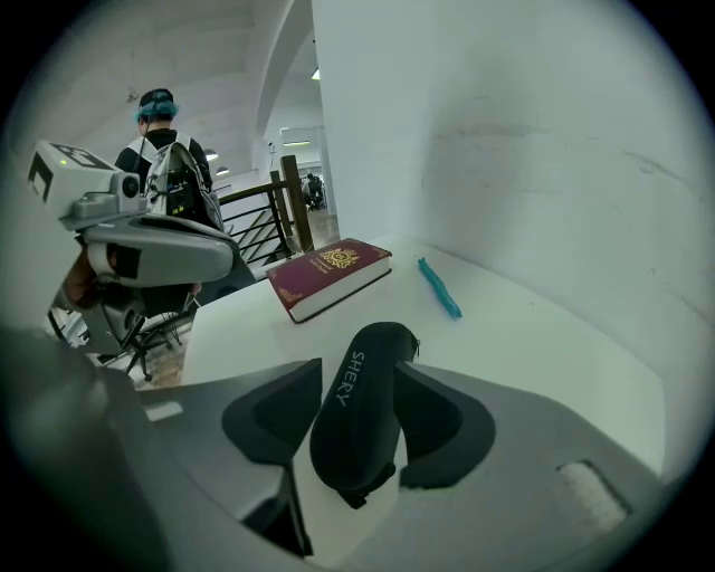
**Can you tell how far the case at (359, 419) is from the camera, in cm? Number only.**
9.6

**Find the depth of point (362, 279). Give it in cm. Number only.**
30.4

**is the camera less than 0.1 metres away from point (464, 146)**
no

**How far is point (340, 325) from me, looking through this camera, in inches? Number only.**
9.6

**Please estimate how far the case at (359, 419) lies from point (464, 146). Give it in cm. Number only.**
45.0

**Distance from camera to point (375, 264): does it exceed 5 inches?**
yes

